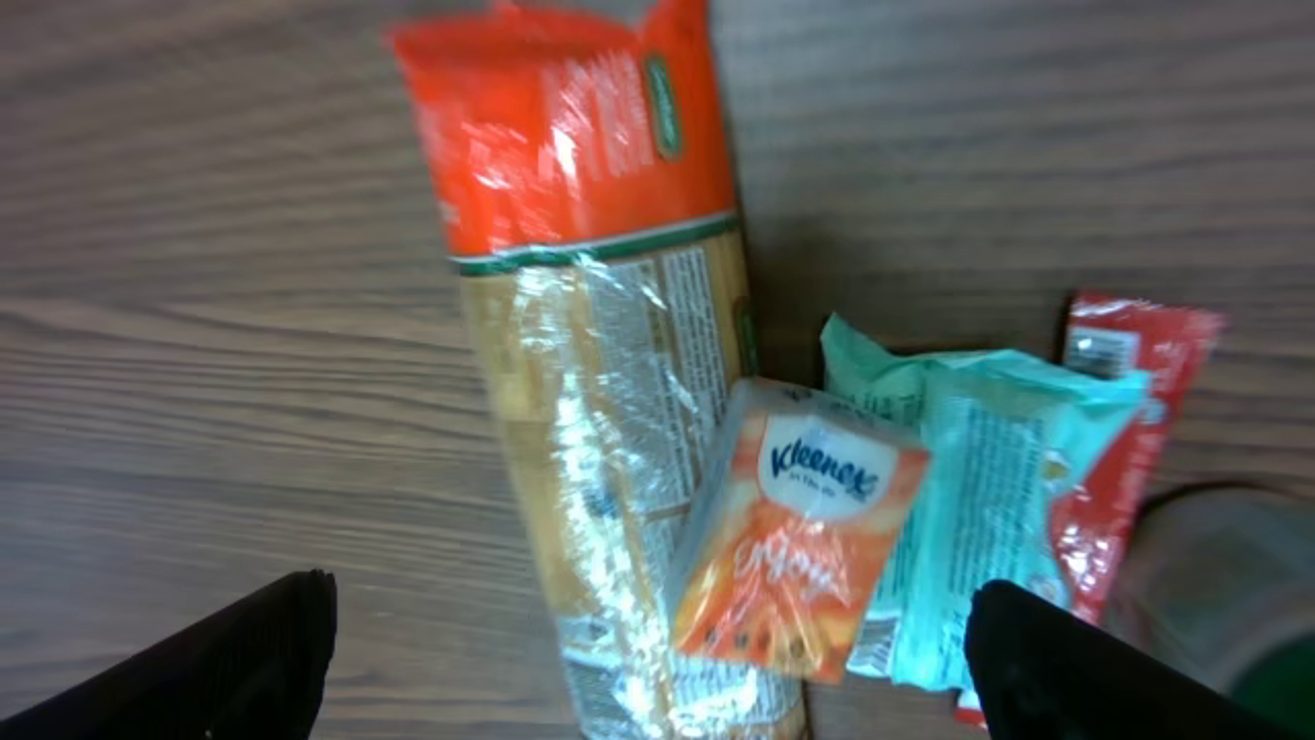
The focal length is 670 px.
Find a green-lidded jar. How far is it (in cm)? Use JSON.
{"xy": [1233, 599], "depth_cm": 16.1}
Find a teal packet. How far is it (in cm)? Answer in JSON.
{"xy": [987, 494], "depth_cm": 18.0}
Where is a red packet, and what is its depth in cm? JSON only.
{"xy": [1129, 440], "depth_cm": 18.1}
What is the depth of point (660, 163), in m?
0.163
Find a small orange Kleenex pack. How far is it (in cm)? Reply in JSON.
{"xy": [792, 523], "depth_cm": 17.0}
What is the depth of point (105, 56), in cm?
21.5
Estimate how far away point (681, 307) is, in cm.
17.5
